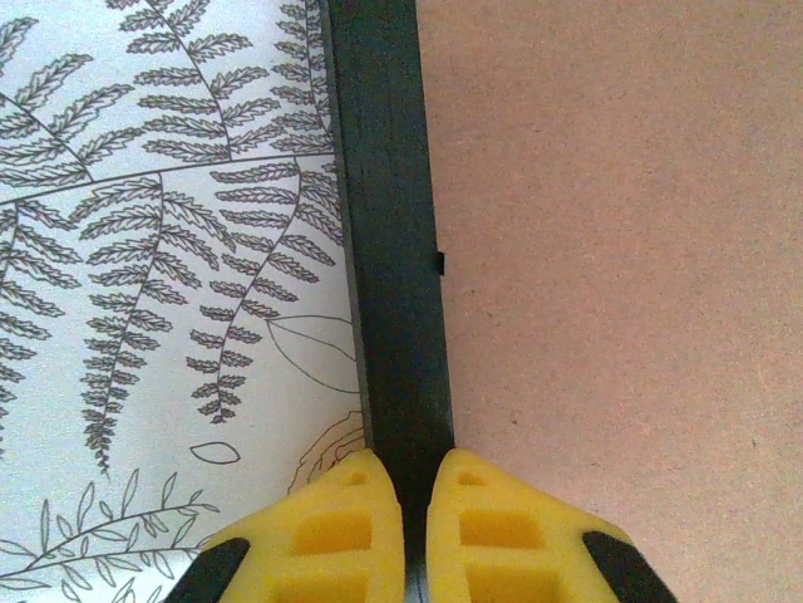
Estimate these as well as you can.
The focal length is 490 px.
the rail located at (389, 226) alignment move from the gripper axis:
left by 0.005 m, up by 0.045 m
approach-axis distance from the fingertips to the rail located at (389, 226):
0.016 m
